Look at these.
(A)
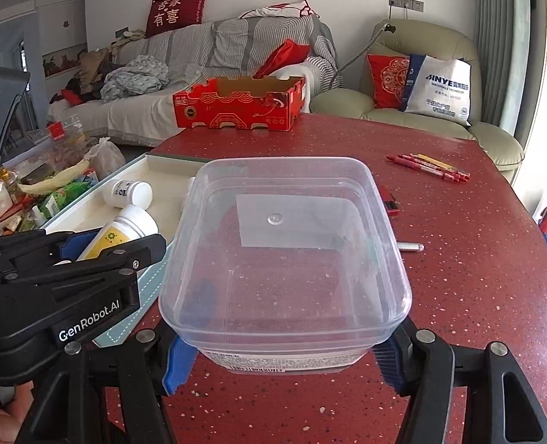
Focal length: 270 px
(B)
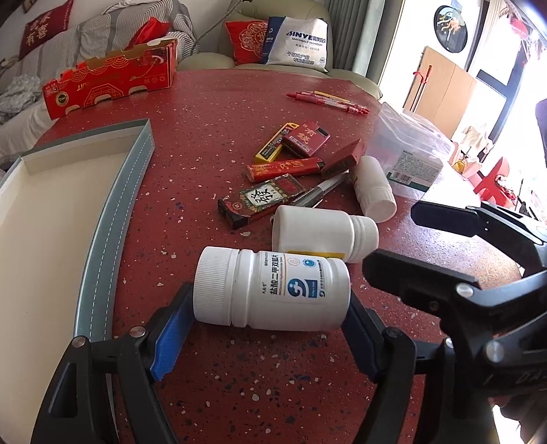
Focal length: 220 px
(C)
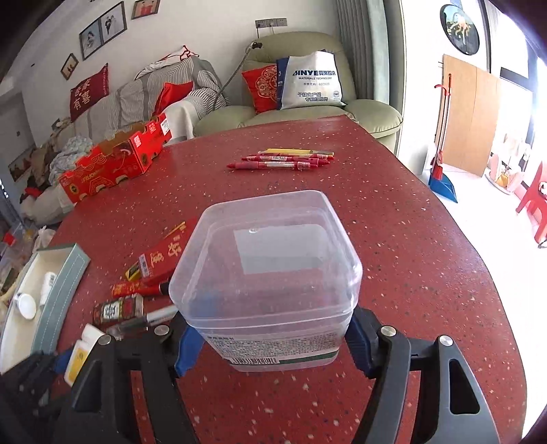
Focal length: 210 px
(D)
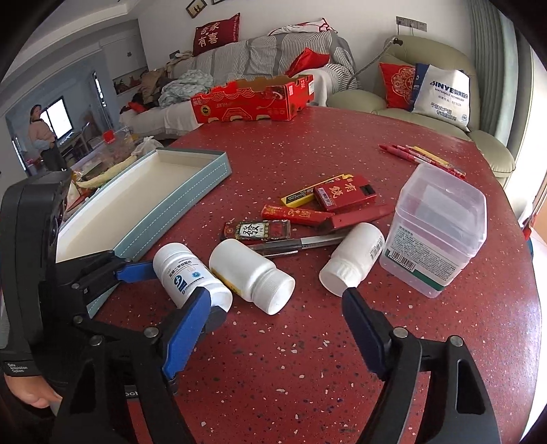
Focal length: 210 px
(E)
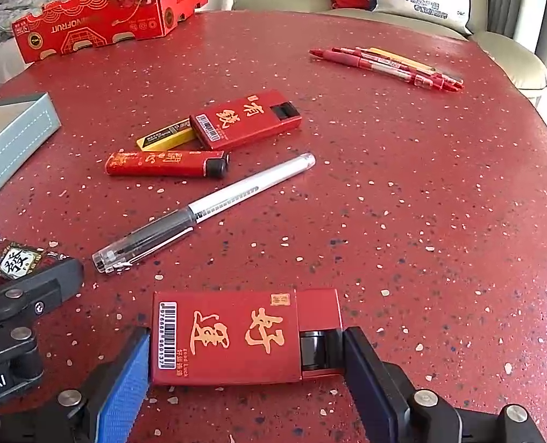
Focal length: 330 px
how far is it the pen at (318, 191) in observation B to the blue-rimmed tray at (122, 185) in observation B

5.8 inches

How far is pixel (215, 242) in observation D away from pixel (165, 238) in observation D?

2.8 inches

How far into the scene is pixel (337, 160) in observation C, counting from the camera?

11.9 inches

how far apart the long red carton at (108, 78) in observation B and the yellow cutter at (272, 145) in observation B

14.5 inches

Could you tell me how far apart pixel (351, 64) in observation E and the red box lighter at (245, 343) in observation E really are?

11.9 inches

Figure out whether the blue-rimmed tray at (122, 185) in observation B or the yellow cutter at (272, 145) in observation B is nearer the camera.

the blue-rimmed tray

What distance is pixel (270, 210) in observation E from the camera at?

6.7 inches

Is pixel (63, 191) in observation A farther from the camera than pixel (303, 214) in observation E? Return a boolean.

true

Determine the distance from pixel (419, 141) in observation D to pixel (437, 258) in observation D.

14.3 inches

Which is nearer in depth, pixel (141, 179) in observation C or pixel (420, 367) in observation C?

pixel (420, 367) in observation C

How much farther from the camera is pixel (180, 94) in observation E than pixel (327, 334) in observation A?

7.7 inches

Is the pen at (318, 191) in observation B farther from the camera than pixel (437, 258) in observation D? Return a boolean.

true

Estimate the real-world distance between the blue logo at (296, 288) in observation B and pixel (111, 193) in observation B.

4.8 inches

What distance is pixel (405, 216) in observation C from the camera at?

7.9 inches

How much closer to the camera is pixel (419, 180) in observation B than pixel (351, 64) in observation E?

4.8 inches

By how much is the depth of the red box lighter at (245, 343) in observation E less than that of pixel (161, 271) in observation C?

2.3 inches

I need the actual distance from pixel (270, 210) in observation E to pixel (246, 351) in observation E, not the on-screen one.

3.2 inches

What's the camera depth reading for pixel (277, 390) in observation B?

3.5 inches

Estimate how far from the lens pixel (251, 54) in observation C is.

41.6 inches

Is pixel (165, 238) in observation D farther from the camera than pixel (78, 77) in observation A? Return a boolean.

false

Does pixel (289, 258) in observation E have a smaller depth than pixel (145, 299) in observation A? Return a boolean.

true

